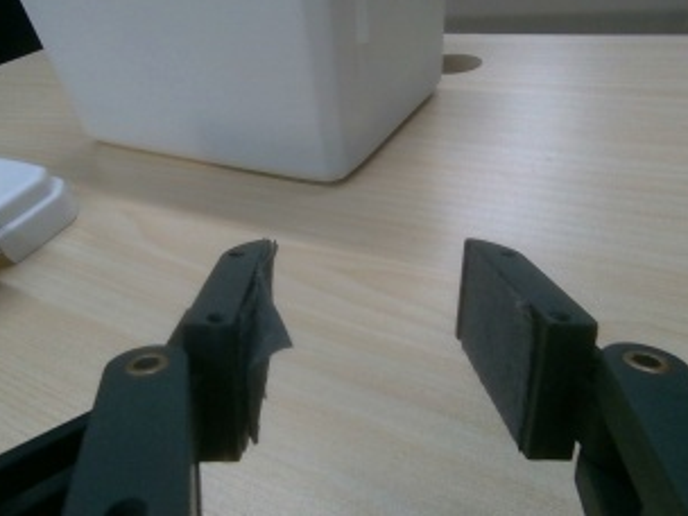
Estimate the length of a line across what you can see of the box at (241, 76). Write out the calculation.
True size ≈ 25.2 cm
Edge pixels: (59, 76), (440, 76)
Size in the image = 440 - 59 = 381 px
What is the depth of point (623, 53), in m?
0.374
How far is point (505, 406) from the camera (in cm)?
8.3
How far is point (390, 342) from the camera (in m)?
0.178
